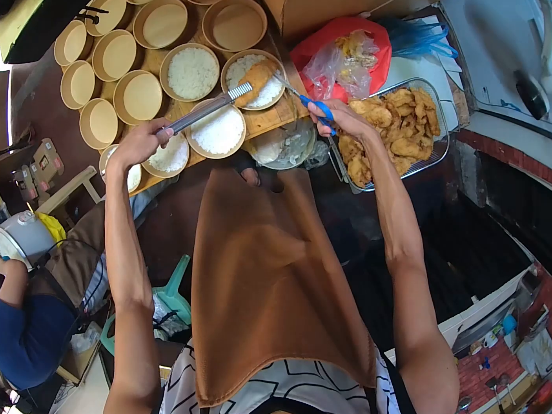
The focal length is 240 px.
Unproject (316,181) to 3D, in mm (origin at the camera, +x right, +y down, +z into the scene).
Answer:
(266, -167, 1576)

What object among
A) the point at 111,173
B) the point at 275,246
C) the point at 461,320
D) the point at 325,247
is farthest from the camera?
the point at 461,320

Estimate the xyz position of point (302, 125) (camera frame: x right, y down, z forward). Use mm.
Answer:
(107, -317, 900)

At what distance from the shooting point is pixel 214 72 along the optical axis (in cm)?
49.5

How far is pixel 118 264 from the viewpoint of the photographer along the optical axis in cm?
32.1

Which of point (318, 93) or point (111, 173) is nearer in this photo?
point (111, 173)

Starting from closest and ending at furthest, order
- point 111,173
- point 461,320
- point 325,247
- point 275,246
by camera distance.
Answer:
point 111,173
point 325,247
point 275,246
point 461,320

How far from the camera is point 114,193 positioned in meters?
0.326

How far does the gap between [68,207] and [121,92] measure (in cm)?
144.9

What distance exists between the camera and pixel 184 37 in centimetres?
45.1

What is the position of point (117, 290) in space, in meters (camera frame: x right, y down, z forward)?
(-0.256, 0.138, 0.314)

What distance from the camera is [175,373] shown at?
223 millimetres

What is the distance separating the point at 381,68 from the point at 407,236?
48.0cm

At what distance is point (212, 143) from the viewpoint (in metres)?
0.570

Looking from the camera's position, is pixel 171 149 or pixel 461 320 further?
pixel 461 320

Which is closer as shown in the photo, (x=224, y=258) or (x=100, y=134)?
(x=224, y=258)

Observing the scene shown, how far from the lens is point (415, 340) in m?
0.237

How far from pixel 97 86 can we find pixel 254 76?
1.409 ft

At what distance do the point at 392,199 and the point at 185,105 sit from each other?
1.720ft

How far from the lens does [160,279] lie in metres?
1.700

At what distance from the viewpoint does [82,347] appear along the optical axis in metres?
1.091

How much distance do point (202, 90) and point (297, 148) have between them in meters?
0.542

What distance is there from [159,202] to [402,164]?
1.346 metres
